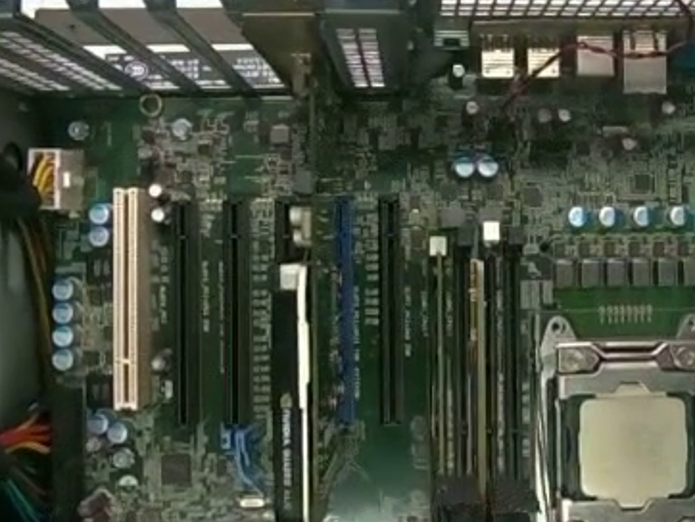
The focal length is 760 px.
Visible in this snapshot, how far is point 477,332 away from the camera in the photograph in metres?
0.305

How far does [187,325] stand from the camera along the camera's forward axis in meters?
0.308

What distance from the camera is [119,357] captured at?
30.4 cm

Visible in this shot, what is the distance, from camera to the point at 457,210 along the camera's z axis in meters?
0.301

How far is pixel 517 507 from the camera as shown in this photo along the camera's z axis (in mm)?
142

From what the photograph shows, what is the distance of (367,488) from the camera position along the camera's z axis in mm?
312

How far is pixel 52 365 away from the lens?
0.314m

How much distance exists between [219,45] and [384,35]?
5.6 centimetres

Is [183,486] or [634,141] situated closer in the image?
[634,141]

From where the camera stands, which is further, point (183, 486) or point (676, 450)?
point (183, 486)

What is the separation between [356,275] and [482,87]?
9.2 centimetres

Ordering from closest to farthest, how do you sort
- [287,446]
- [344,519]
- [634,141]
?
1. [287,446]
2. [634,141]
3. [344,519]

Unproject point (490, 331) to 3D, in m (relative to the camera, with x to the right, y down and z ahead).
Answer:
(0.058, 0.028, 0.305)

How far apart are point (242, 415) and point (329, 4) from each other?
0.174m

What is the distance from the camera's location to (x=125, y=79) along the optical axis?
28.8 cm

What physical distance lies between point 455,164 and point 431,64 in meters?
0.042

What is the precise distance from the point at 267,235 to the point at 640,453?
17.2 centimetres

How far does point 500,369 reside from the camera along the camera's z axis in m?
0.304

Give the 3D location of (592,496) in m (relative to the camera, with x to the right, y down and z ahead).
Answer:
(0.097, 0.094, 0.298)

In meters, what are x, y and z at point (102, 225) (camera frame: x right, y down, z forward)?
(-0.096, -0.014, 0.313)

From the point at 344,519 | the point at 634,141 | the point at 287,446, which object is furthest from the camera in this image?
the point at 344,519

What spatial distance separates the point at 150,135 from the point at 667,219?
0.696 feet
